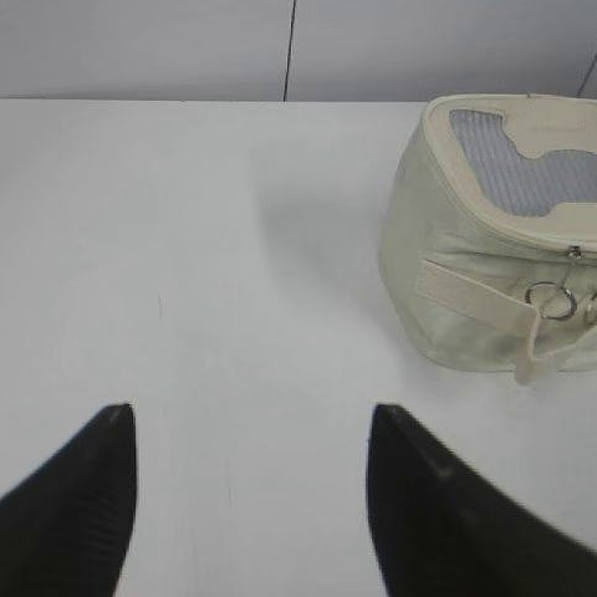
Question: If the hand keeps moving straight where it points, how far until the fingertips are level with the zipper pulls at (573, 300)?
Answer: 9.6 in

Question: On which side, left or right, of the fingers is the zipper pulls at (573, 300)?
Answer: right

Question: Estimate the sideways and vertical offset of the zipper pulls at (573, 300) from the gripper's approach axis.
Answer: right 7.8 in, down 2.7 in

